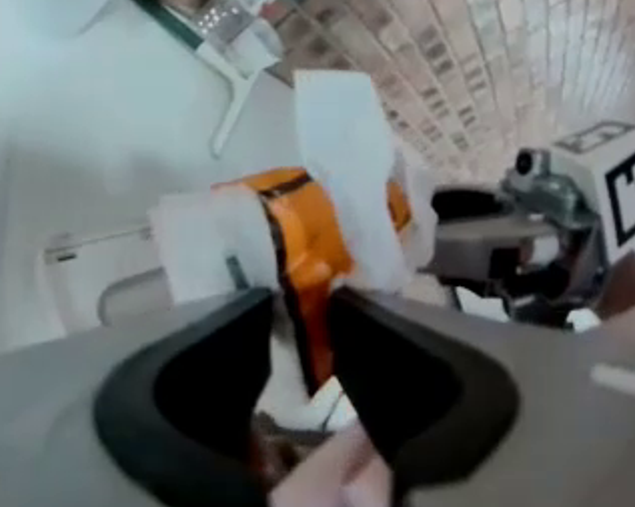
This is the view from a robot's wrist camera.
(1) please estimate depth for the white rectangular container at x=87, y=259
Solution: 0.201 m
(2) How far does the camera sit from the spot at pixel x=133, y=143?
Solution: 0.244 m
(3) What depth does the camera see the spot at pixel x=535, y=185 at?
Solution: 0.186 m
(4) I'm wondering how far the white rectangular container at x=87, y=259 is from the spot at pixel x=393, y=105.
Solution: 0.700 m
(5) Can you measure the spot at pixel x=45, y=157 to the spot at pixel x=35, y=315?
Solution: 0.121 m
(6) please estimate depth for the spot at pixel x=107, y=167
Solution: 0.221 m
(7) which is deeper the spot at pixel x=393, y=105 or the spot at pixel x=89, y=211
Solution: The spot at pixel x=393, y=105
